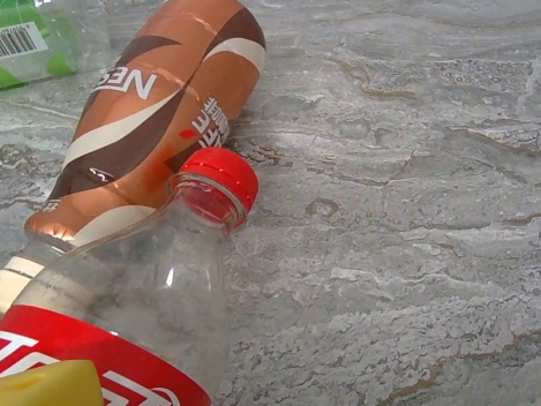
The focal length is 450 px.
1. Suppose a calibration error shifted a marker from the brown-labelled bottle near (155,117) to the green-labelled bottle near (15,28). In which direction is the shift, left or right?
left
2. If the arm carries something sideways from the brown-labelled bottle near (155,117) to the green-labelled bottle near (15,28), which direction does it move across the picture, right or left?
left
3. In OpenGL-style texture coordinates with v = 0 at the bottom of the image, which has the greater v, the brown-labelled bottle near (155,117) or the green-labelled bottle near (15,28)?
the green-labelled bottle
